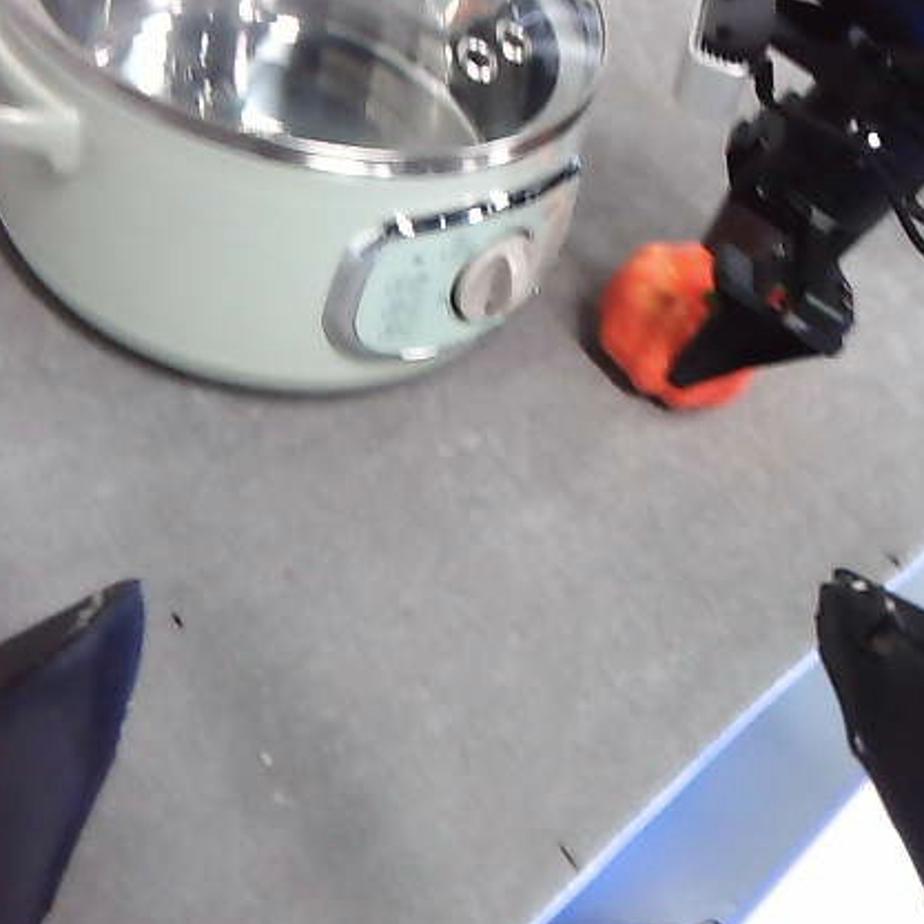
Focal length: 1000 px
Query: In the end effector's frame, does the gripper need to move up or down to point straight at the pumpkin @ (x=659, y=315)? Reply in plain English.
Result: It's down in the gripper's frame.
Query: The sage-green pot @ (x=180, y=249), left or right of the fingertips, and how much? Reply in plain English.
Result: It's 10.7 cm left.
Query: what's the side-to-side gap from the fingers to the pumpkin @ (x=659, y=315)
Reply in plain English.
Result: My estimate is 8.0 cm right.
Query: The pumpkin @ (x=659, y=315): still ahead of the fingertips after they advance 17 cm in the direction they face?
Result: Yes
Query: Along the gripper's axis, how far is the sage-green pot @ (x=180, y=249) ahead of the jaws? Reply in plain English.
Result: That'd be 23.7 cm.
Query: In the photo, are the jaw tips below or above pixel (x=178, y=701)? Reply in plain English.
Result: The jaw tips appear above pixel (x=178, y=701) in the photo.
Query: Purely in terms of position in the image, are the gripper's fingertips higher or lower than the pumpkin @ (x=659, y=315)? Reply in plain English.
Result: In the image, the gripper's fingertips appear lower than the pumpkin @ (x=659, y=315).
